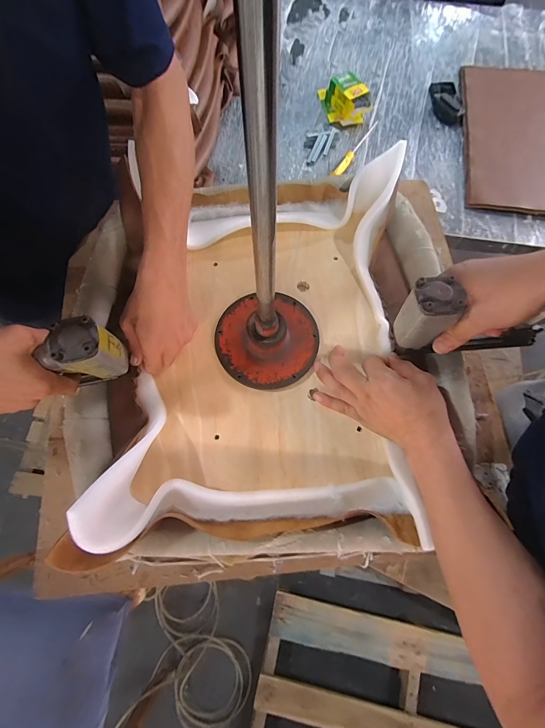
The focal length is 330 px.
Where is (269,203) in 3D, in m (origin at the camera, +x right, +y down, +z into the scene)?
(-0.002, -0.113, 0.234)

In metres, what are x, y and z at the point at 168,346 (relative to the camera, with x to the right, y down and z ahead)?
(-0.129, -0.022, 0.412)

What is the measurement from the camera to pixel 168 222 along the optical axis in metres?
0.394

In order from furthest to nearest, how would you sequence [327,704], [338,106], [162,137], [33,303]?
1. [327,704]
2. [338,106]
3. [33,303]
4. [162,137]

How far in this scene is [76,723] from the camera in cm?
67.0

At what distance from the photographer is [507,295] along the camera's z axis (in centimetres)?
33.0

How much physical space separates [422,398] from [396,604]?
1308 millimetres

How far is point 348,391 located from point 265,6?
35.4cm

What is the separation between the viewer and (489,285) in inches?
13.18

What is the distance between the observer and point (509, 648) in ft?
0.850

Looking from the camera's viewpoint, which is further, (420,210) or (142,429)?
(420,210)

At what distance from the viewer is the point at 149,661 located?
4.632 ft

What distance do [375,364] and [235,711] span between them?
1539mm

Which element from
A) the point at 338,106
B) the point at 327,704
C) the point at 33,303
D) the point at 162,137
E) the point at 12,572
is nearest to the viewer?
the point at 162,137

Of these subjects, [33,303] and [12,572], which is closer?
[33,303]

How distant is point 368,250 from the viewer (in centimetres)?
51.4

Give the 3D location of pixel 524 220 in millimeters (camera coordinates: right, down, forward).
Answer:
(724, -413, 954)

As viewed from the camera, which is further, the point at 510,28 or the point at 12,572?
the point at 510,28

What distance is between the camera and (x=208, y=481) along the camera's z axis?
424 mm

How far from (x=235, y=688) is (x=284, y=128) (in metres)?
2.023

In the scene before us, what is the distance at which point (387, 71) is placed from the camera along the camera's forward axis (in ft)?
3.687

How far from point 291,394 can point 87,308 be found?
0.312 m

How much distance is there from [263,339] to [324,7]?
1.515 metres
